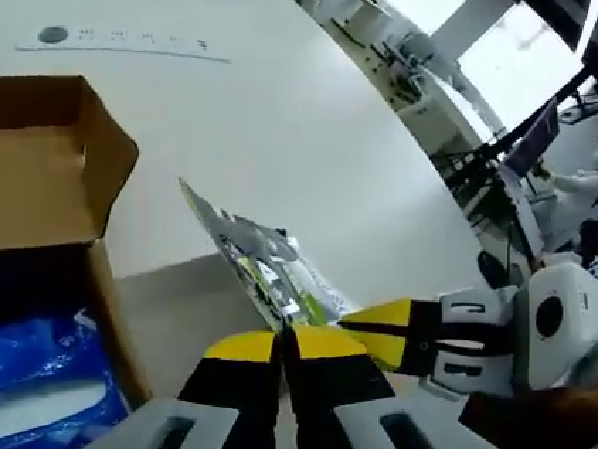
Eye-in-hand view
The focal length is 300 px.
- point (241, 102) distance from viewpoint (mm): 335
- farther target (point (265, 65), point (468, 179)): point (468, 179)
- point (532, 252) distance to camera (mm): 535
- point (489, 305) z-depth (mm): 174
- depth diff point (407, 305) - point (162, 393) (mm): 35
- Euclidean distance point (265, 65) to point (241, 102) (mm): 130
